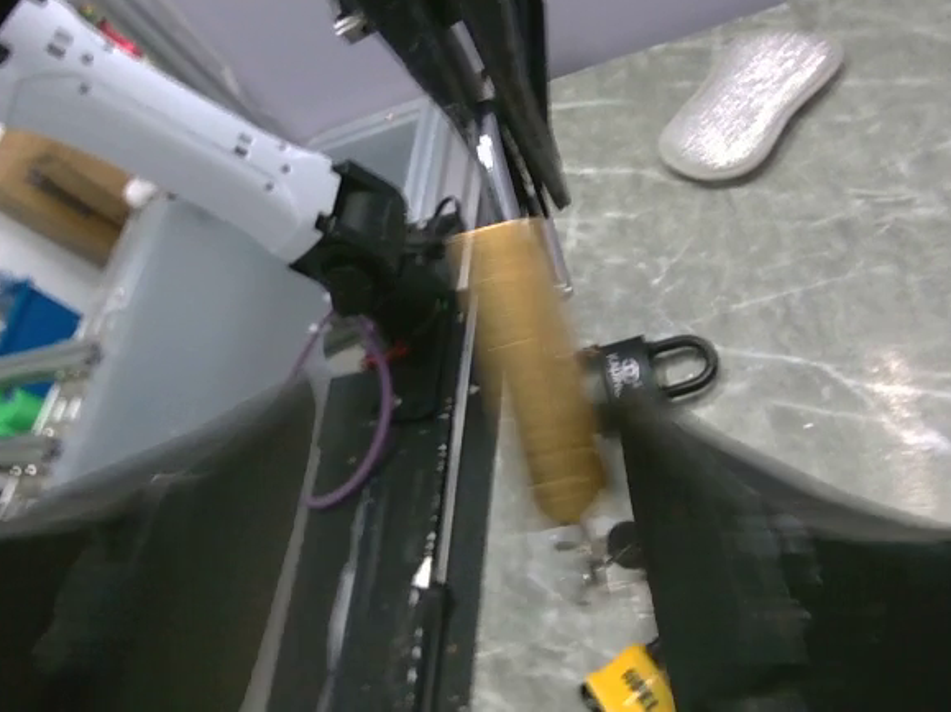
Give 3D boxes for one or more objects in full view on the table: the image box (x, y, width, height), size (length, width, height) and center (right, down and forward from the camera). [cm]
silver shoe insole: [659, 31, 184, 149], [14.4, 8.4, 1.8], [21.0, -19.2, 48.4] cm

